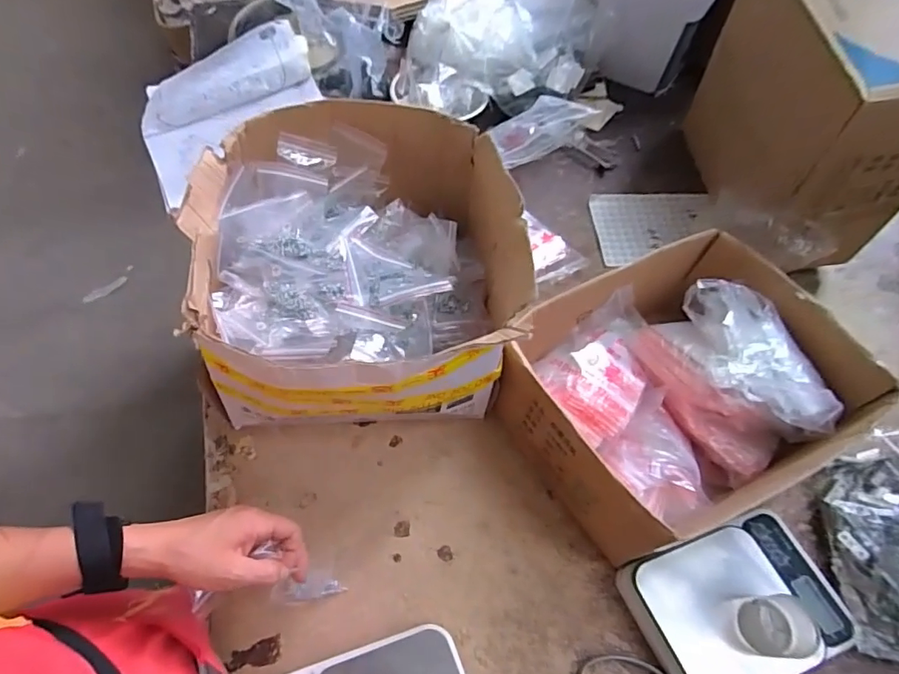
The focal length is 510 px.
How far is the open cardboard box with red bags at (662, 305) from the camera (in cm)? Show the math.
Edges: (541, 480), (814, 299)
Real span ≈ 36.9 cm
Apparent span = √((814 - 541)² + (480 - 299)²) = 328 px
Distance = focal length · real span / apparent span = 510 · 36.9 / 328 = 57.4 cm
